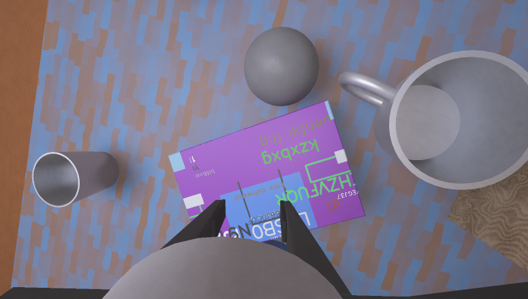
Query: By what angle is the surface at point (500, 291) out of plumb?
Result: About 0°
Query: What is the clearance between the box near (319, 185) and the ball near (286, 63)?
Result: About 0.3 inches
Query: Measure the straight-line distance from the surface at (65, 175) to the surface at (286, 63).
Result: About 10.8 inches
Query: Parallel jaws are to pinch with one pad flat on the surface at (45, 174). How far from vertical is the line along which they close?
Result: About 86°
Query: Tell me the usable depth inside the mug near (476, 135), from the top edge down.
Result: About 2.7 inches
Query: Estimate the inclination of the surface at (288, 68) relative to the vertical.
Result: About 68°
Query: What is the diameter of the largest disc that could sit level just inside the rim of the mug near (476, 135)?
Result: About 3.3 inches
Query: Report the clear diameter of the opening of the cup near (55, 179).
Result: About 2.0 inches
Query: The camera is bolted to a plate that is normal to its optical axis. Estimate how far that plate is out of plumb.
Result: About 79°
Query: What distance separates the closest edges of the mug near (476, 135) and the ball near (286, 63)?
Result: About 0.7 inches
